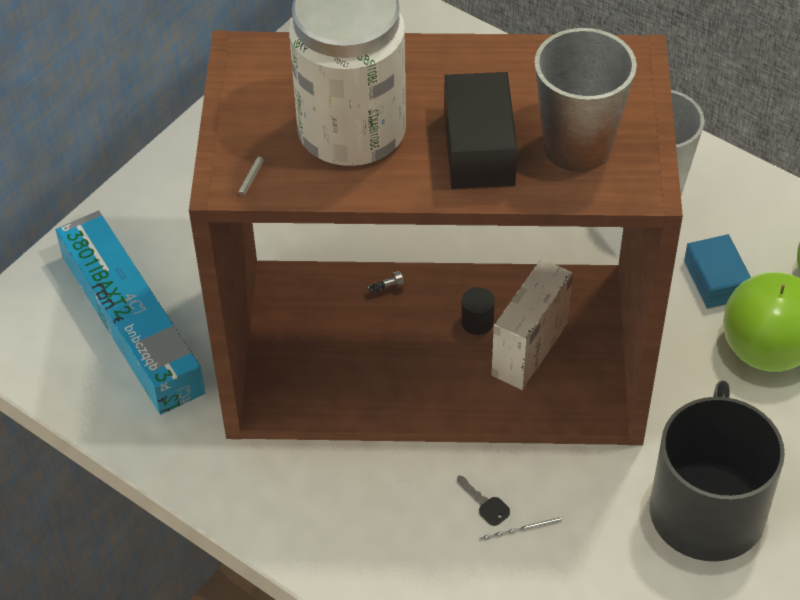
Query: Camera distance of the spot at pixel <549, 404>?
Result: 142 centimeters
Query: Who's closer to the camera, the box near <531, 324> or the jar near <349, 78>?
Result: the jar
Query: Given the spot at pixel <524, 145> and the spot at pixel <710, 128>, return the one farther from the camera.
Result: the spot at pixel <710, 128>
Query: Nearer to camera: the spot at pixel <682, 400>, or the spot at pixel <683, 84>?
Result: the spot at pixel <682, 400>
